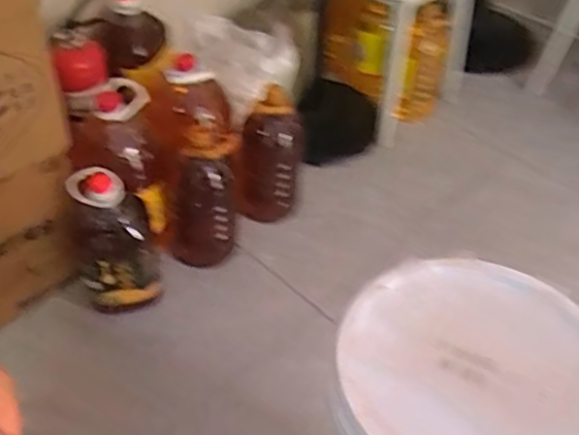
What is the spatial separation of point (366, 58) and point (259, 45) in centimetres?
44.2

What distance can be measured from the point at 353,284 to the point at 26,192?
764mm

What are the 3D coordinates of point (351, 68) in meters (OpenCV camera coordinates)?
(0.206, -0.494, 2.108)

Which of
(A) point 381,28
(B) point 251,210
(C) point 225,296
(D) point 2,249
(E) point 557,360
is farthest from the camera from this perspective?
(A) point 381,28

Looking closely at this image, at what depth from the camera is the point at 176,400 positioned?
1313 millimetres

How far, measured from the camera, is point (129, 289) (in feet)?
4.449

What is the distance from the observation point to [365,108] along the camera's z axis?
6.686 feet

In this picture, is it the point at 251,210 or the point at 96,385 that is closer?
the point at 96,385

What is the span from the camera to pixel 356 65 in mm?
2080

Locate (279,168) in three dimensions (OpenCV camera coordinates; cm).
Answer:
(-2.4, -12.0, 154.9)

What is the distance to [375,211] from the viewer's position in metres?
1.712

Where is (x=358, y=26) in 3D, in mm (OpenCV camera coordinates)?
(217, -601, 2007)

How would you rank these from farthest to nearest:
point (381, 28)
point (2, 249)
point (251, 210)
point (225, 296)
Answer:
point (381, 28) → point (251, 210) → point (225, 296) → point (2, 249)

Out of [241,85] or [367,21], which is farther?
[367,21]

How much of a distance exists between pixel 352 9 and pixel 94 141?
100.8 cm

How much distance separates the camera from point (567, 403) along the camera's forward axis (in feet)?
1.940

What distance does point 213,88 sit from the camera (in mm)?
1489

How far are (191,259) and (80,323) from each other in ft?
0.967

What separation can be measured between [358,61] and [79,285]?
1145 millimetres

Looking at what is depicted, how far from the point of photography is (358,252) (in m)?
1.613

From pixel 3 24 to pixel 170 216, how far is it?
1.994ft

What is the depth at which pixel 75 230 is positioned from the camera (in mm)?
1295

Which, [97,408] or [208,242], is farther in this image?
[208,242]
